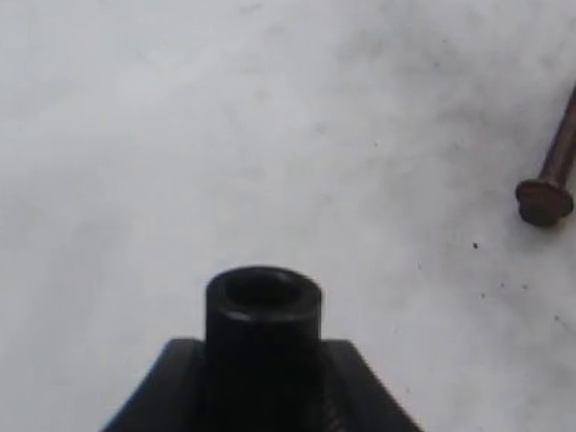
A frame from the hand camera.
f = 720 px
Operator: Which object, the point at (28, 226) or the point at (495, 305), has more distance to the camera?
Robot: The point at (28, 226)
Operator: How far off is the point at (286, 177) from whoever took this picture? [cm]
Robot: About 30.8 centimeters
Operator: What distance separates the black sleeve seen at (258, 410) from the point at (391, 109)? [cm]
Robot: About 22.4 centimeters
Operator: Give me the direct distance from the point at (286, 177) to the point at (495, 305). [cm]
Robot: About 10.0 centimeters
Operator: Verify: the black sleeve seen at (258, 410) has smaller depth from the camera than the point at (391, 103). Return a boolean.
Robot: True
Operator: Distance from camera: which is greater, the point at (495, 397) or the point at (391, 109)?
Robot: The point at (391, 109)
